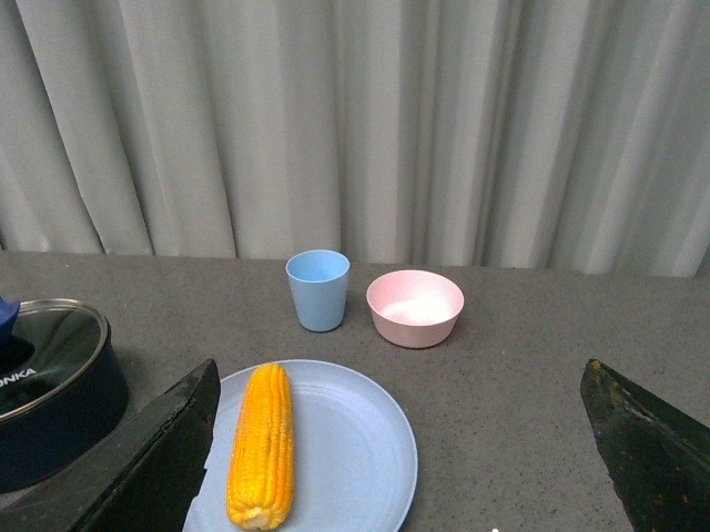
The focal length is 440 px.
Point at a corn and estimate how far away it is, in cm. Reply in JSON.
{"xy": [261, 443], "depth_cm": 36.1}
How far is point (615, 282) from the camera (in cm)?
66.2
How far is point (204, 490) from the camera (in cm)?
36.8
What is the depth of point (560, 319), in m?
0.585
